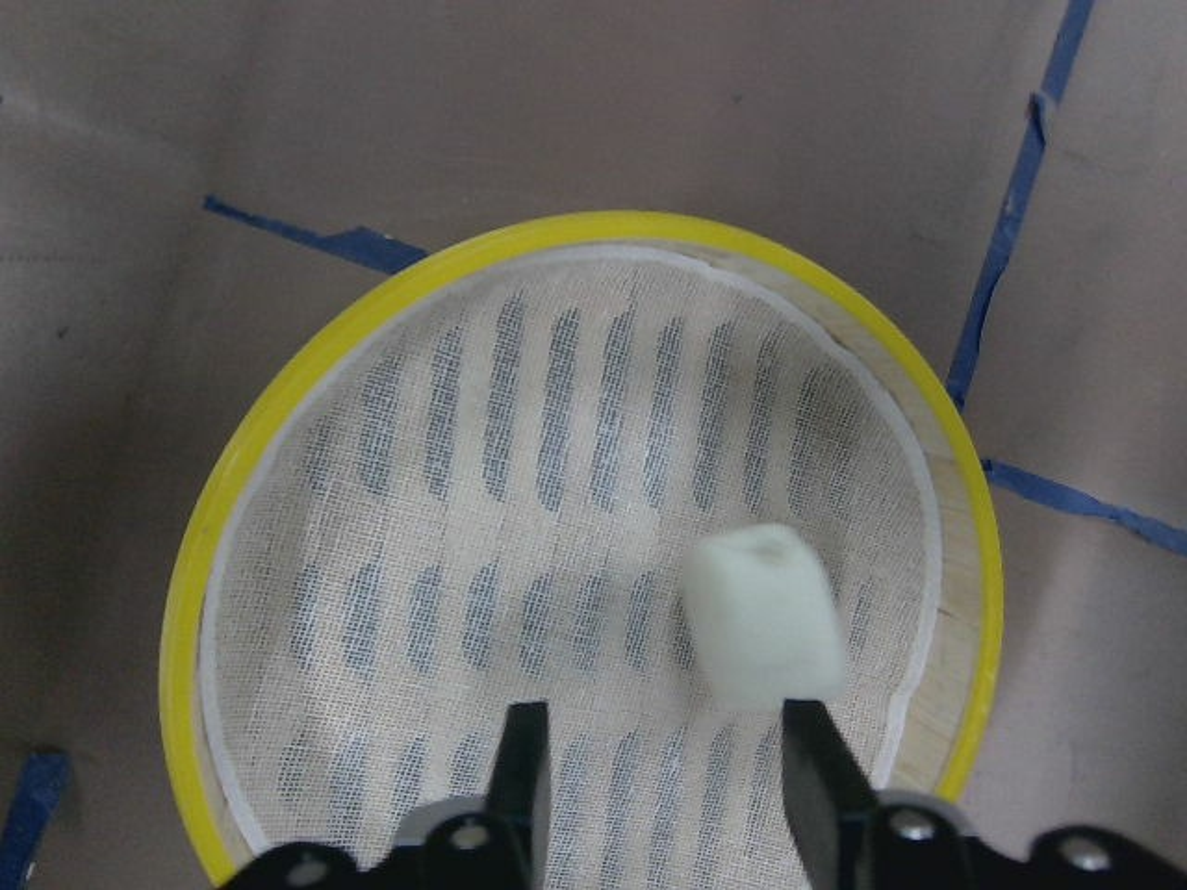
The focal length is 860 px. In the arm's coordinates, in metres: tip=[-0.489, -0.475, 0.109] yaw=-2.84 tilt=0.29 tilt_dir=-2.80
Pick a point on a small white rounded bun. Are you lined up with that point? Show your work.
Small white rounded bun: pixel (765, 625)
Going straight down, the gripper lands at: (587, 663)
Error right in the picture ≈ 0.037 m
Error up in the picture ≈ 0.012 m
Picture right, in the arm's axes = (cos(yaw), sin(yaw)) = (cos(-2.84), sin(-2.84)) = (-0.955, -0.297)
Picture up, in the arm's axes = (-sin(yaw), cos(yaw)) = (0.297, -0.955)
Move = error right × picture right + error up × picture up = 0.037 × (-0.955, -0.297) + 0.012 × (0.297, -0.955) = (-0.032, -0.022) m
Goal = tip + move = (-0.489, -0.475) + (-0.032, -0.022) = (-0.521, -0.497) m
Length of the move = √((-0.032)² + (-0.022)²) = 0.039 m
Lined up (within 0.02 m)? 0.039 ≥ 0.02, so no
